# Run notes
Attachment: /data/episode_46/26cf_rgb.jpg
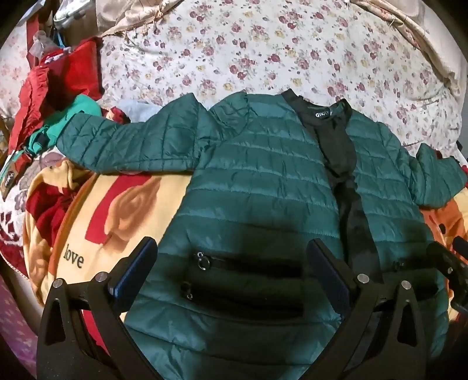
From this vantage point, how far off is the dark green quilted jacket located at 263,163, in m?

about 0.271 m

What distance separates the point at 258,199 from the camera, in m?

about 0.225 m

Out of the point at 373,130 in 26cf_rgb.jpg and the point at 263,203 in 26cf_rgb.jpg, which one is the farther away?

the point at 373,130 in 26cf_rgb.jpg

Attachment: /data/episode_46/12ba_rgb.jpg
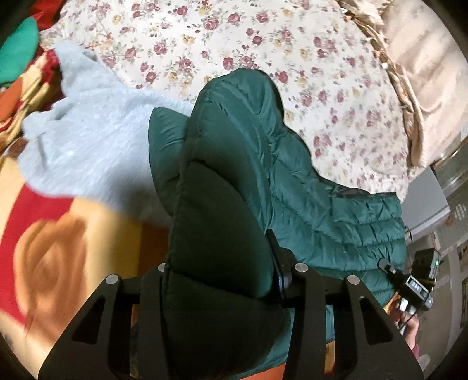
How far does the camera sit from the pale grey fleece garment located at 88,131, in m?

about 0.182 m

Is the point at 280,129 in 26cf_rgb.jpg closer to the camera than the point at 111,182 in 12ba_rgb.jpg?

no

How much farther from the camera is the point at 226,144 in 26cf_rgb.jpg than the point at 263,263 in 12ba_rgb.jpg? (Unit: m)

0.210 m

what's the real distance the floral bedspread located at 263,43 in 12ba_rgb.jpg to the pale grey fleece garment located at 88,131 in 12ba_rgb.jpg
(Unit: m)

about 0.343 m

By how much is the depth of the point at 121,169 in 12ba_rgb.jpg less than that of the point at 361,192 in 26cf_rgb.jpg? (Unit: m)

0.080 m

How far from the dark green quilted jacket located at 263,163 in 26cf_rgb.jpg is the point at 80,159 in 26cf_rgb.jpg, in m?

about 0.381 m

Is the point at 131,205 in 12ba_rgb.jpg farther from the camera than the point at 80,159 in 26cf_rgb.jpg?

no

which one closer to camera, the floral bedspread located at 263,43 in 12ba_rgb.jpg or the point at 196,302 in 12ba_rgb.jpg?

the point at 196,302 in 12ba_rgb.jpg

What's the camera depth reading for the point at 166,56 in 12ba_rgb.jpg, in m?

about 0.243 m

